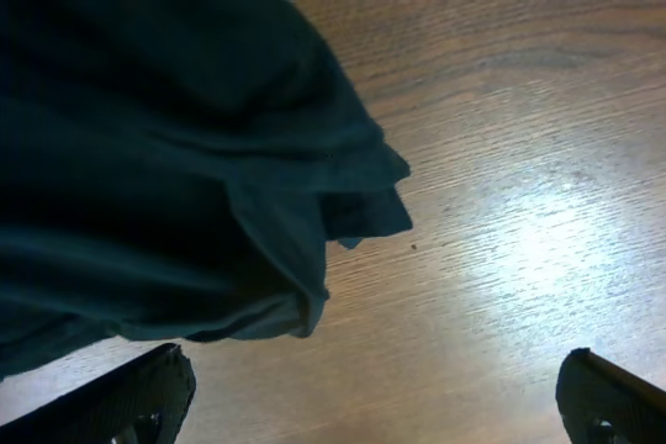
Find the left/right offset of the dark fabric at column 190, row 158 relative to the tips of the gripper. (Unit: meters)
left 0.088m

After going 0.2m forward, am I still short of the dark fabric?
nope

In the image, to point at the dark fabric, up or down for the end effector?
up

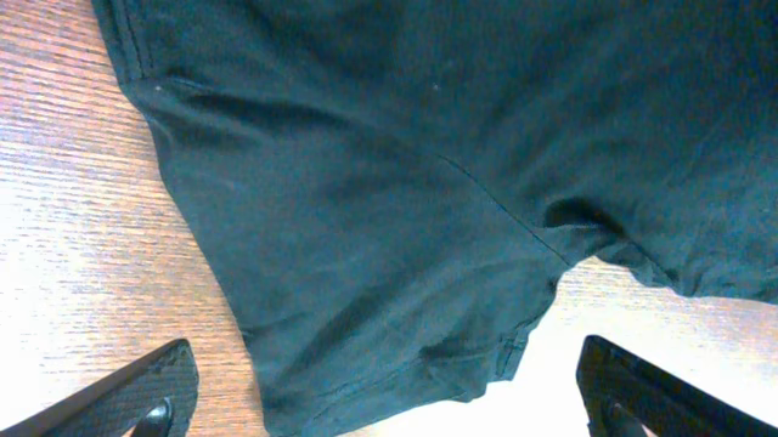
Find the left/right offset of the black fabric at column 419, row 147 relative to the tips of the gripper. (Unit: meters)
right 0.011m

After going 0.05m forward, am I still short of the black fabric?
yep

In the image, to point at the black fabric, up or down for the end effector?
up

